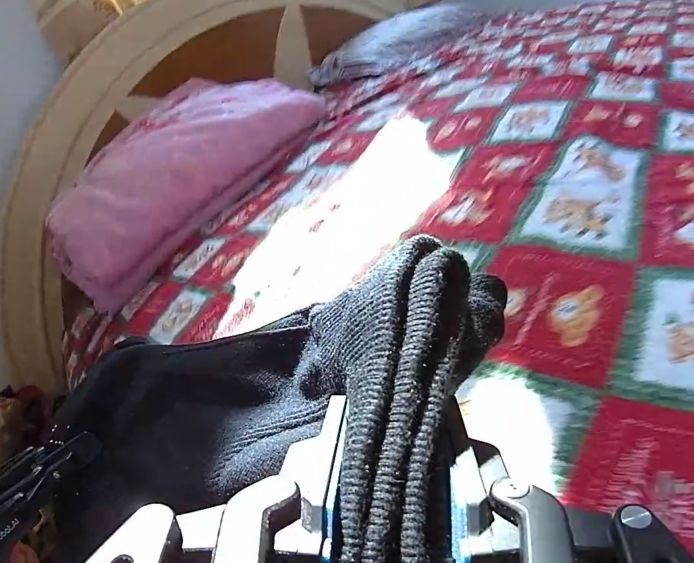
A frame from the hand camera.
> If you measured from the camera, would pixel x=357, y=56 or pixel x=647, y=242 be closer?
pixel x=647, y=242
> which one closer to camera, pixel x=144, y=51 or pixel x=552, y=476?
pixel x=552, y=476
> please estimate depth for pixel x=433, y=440
(in cm) Number only.
8.1
> Compute the depth of pixel x=112, y=81 in camera coordinates. (in cm) Number only.
83.3
> If I'm looking through this camera, how far away is pixel x=433, y=524? (in cm) Number only.
7.6
> What's the as-the-crow-flies distance from pixel x=433, y=440 to pixel x=433, y=524? (in cm) Number only.
1.9
